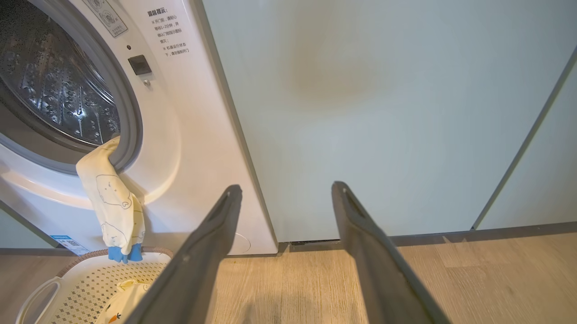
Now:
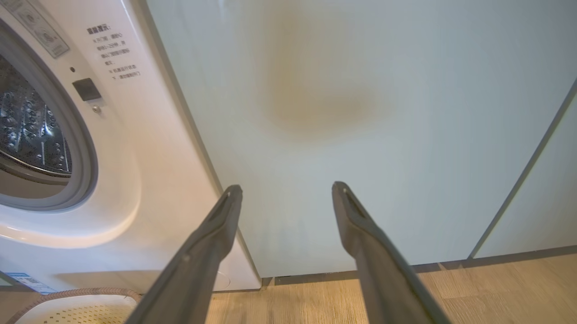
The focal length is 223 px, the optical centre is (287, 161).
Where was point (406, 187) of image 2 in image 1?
[413, 157]
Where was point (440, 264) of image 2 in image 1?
[444, 237]
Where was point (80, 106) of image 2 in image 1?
[132, 80]
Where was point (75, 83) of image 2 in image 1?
[130, 60]
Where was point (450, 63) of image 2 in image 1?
[453, 41]
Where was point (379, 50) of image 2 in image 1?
[391, 30]
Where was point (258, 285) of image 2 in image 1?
[275, 250]
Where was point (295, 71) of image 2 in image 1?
[318, 48]
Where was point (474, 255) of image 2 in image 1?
[476, 227]
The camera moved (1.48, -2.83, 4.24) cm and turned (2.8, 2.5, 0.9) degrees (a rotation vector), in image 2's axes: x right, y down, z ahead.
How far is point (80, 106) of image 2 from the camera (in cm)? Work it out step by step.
Same point in image 1: (132, 80)
Lens distortion: too large to triangulate
Depth by eye ≈ 23.9 cm
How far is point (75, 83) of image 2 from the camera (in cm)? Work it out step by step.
Same point in image 1: (130, 60)
Lens distortion: too large to triangulate
Depth by eye ≈ 22.4 cm
